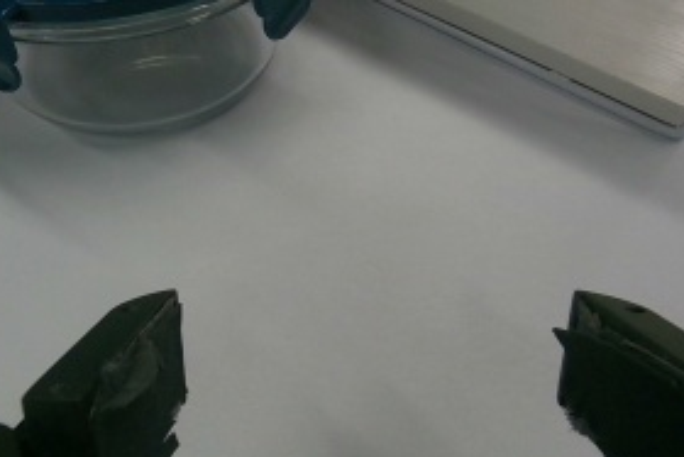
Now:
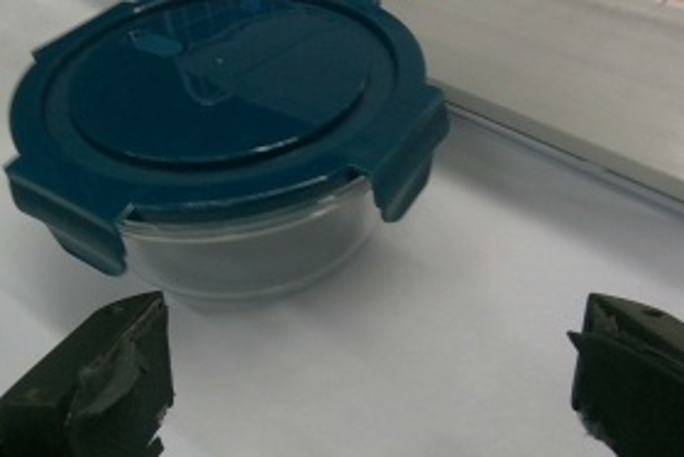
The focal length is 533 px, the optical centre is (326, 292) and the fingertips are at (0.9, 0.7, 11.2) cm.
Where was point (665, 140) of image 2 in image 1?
[630, 51]
